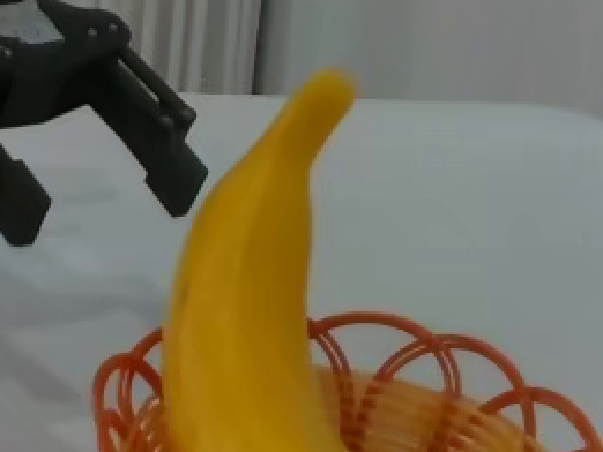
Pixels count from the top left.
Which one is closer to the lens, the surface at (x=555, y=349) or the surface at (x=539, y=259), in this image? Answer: surface at (x=555, y=349)
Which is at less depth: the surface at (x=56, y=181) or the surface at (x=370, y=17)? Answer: surface at (x=56, y=181)
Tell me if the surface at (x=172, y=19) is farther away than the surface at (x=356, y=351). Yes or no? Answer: Yes
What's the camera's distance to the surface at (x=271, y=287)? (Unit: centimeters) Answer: 34.0
